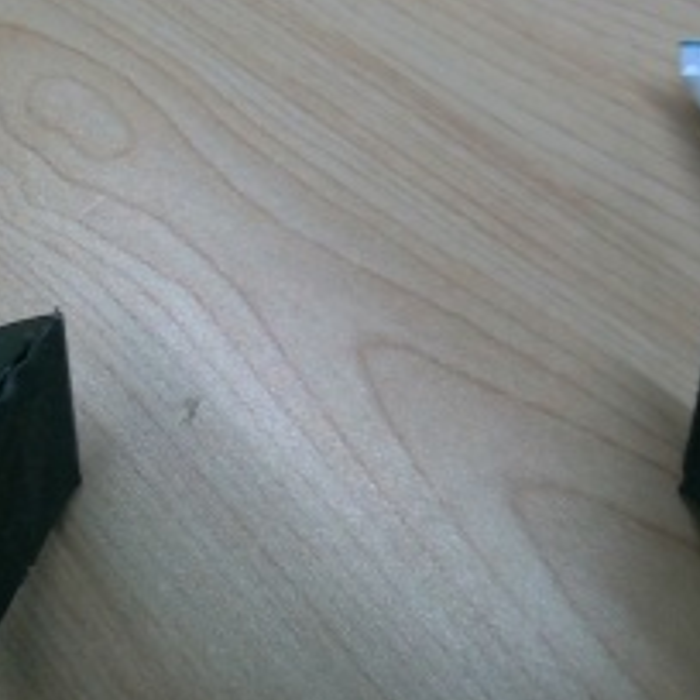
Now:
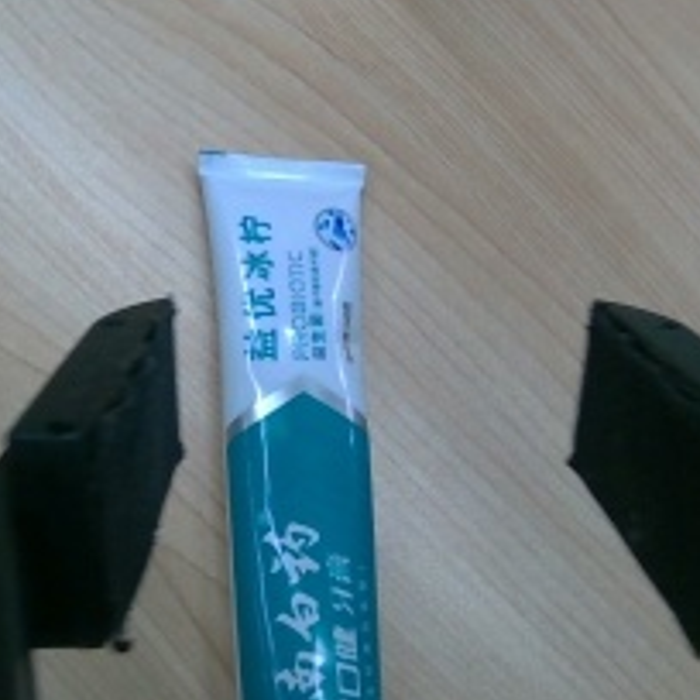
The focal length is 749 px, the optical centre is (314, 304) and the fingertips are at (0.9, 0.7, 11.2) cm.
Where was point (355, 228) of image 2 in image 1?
out of view
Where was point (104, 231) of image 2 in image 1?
[544, 177]
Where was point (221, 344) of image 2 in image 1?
out of view
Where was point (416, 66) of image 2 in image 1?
out of view
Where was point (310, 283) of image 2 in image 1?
out of view
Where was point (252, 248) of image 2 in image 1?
out of view
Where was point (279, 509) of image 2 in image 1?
out of view
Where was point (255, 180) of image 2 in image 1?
out of view
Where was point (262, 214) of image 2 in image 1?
out of view
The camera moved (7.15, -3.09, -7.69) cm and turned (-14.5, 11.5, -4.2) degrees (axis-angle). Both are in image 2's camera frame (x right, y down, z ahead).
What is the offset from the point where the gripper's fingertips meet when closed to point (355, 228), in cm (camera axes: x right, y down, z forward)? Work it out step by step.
In image 1: out of view, so can't triangulate
Depth ≈ 20.1 cm
Right of the camera = (x - centre x) × depth / focal length = (355 - 314) × 20.1 / 749 = 1.1 cm
Down from the camera = (y - centre y) × depth / focal length = (228 - 304) × 20.1 / 749 = -2.0 cm
From the fingertips = (right, down, depth) - fingertips = (1.1, -2.0, 20.1) - (0.9, 0.7, 11.2) = (0.2, -2.7, 8.9) cm
Would closing now pinch that exact spot? no
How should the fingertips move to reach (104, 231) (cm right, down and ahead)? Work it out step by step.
In image 1: (544, 177)
Lens distortion: small
With the camera's turn undone = (544, 177) rotated by (14.5, -11.5, 4.2) degrees = (413, -9)
Disparity in x = 413 - 104 = 309 px
Pixels from centre = 413 - 314 = 99 px
Depth = (focal length × move right - pixels from centre × move ahead) / disparity = (749 × 7.15 - 99 × (-7.69)) / 309 = (5355.35 - (-761.31)) / 309 = 6116.66 / 309 = 19.8 cm
Right of the camera = (x - centre x) × depth / focal length = (104 - 314) × 19.8 / 749 = -5.6 cm
Down from the camera = (y - centre y) × depth / focal length = (231 - 304) × 19.8 / 749 = -1.9 cm
From the fingertips = (right, down, depth) - fingertips = (-5.6, -1.9, 19.8) - (0.9, 0.7, 11.2) = (-6.5, -2.6, 8.6) cm
Would closing now pinch that exact spot? no
